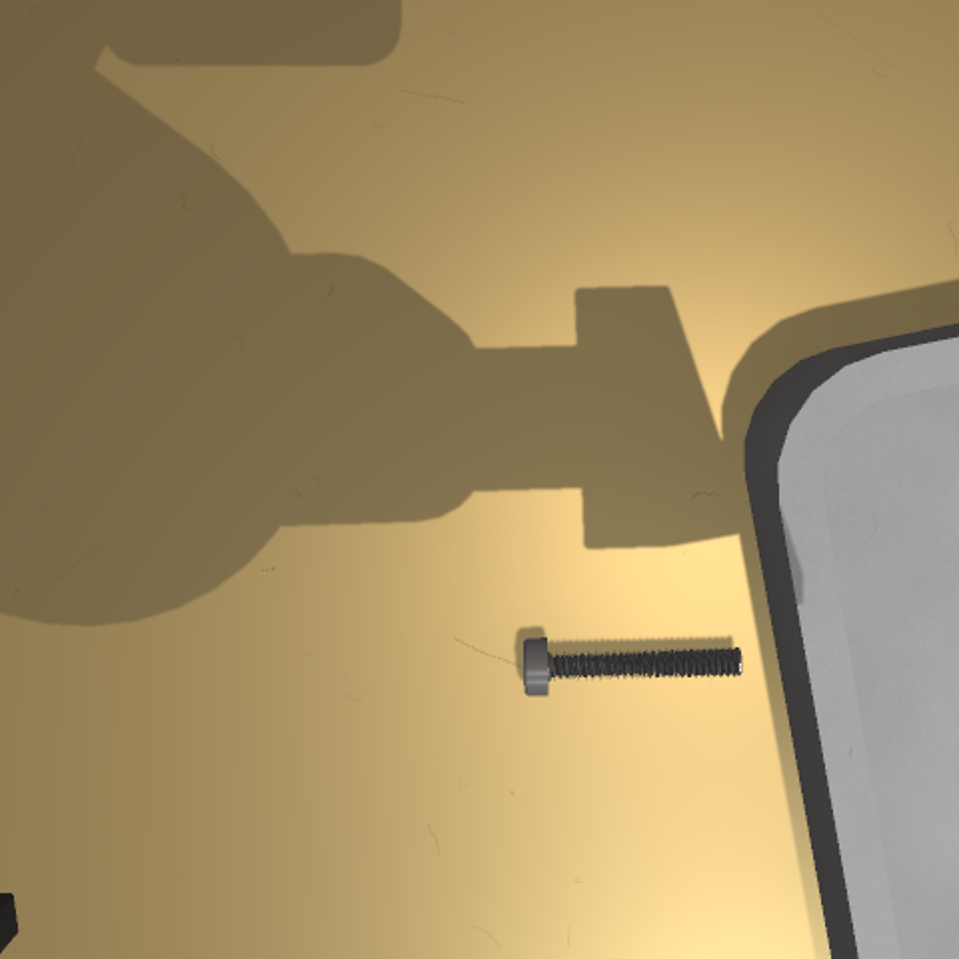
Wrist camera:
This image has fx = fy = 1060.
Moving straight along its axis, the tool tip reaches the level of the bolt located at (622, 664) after 9.8 centimeters.
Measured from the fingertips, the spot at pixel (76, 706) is 14.2 centimeters away.
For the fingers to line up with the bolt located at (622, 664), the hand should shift 1.7 centimeters right.
